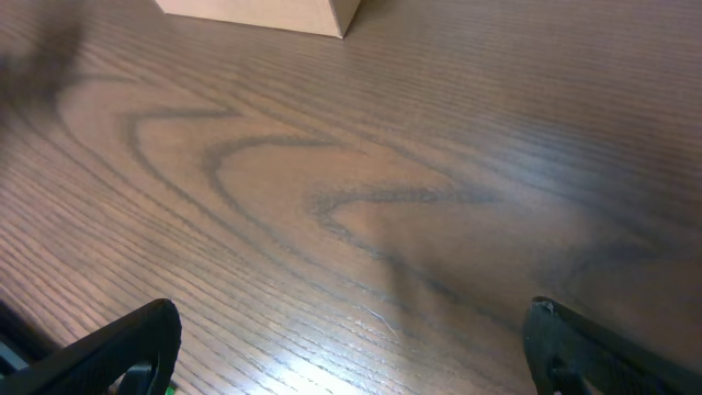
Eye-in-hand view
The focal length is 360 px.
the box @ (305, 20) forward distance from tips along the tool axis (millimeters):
233
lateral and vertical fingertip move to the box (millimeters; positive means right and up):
-34, 81
